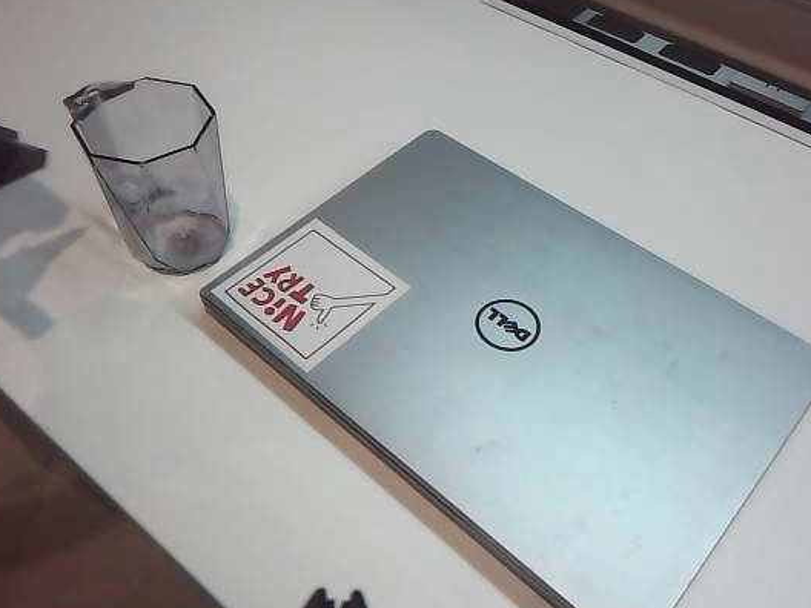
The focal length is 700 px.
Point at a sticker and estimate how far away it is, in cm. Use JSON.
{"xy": [307, 294], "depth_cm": 44.2}
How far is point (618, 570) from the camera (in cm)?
34.3
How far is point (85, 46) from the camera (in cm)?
63.3
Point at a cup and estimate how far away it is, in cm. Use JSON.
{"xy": [158, 172], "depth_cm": 39.8}
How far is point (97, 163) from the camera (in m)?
0.395
